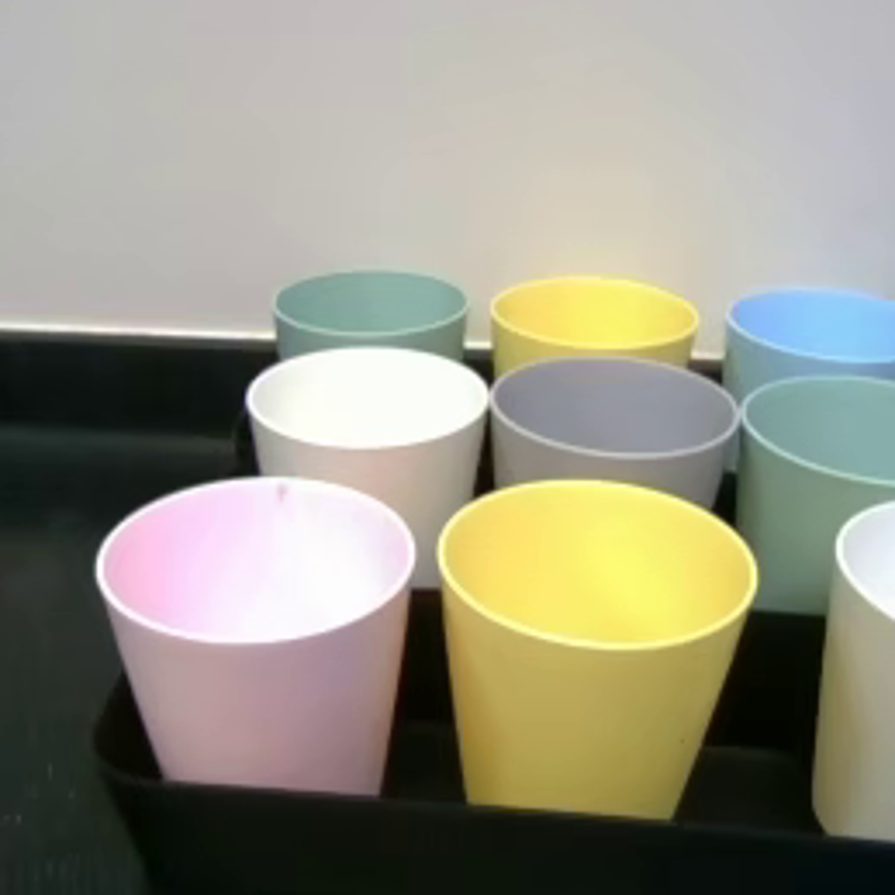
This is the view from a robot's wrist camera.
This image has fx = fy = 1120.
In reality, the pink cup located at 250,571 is 74 millimetres wide.
